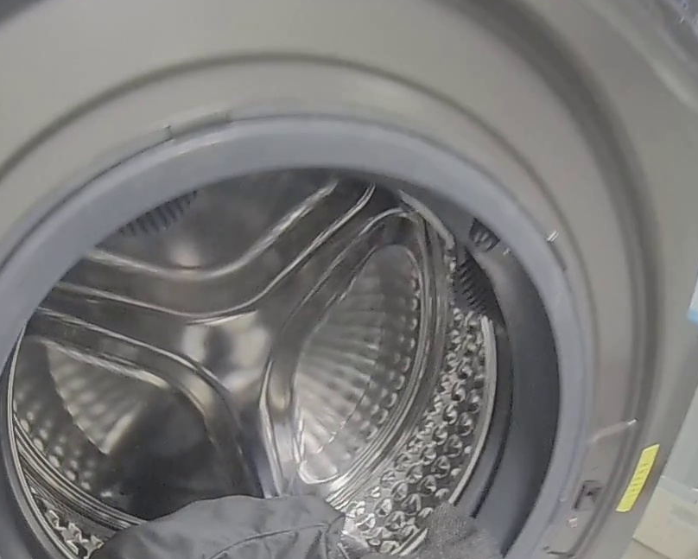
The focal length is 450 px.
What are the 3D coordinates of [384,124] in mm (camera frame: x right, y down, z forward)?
(13, -57, 165)

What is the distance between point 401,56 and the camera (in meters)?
0.171

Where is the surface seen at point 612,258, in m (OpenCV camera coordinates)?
(0.146, -0.017, 0.232)

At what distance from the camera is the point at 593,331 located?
23.4cm

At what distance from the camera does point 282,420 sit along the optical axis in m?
0.464

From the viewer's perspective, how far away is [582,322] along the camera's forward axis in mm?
226

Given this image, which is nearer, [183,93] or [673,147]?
[183,93]

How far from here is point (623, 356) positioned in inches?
9.77

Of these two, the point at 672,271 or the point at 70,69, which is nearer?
the point at 70,69

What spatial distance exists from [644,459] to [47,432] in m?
0.540

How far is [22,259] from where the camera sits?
0.121 meters

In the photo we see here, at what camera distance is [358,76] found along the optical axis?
166mm

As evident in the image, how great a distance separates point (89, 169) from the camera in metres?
0.128

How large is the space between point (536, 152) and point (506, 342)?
0.414 feet

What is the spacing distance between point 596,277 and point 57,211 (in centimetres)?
24.6

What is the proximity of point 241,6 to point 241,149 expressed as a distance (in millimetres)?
52

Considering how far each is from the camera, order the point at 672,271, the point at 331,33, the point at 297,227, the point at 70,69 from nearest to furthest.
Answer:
the point at 70,69
the point at 331,33
the point at 672,271
the point at 297,227

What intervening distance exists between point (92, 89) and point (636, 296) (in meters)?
0.283

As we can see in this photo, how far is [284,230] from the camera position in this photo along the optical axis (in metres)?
0.453

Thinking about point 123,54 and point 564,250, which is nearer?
point 123,54

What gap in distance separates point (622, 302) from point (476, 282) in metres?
0.088

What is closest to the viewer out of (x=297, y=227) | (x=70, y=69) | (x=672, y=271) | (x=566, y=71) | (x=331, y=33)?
(x=70, y=69)

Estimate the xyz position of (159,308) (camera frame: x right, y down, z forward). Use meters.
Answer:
(-0.178, 0.022, 0.407)
